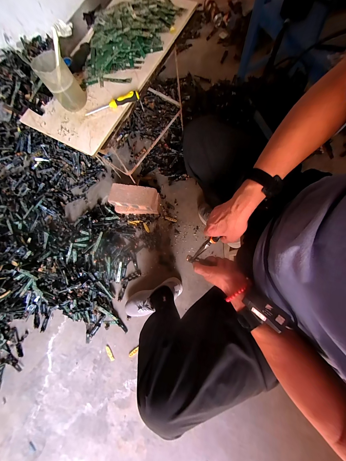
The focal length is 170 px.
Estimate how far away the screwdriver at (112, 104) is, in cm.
49.6
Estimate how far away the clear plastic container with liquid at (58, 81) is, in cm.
47.1
